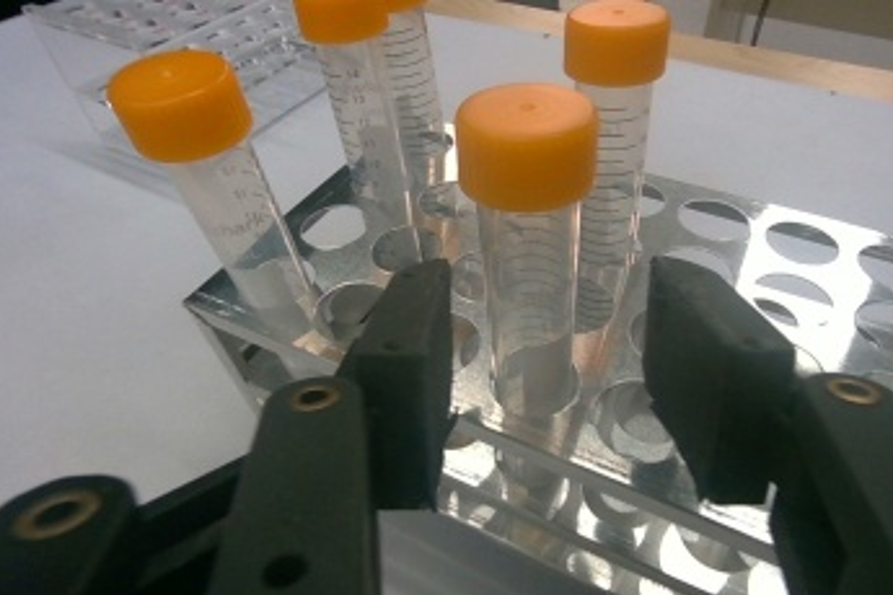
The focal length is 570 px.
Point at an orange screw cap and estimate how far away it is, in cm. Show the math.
Position in the image: (617, 29)
Opposite edges: (565, 43), (666, 43)
Size in pixels = 666 - 565 = 101 px
True size: about 1.9 cm
Distance = focal length * true size / size in pixels = 570 * 1.9 / 101 = 10.7 cm
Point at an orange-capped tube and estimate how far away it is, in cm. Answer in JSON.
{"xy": [526, 122], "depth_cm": 7.4}
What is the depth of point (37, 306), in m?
0.235
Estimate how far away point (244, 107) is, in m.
0.102
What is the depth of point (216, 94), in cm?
9.5
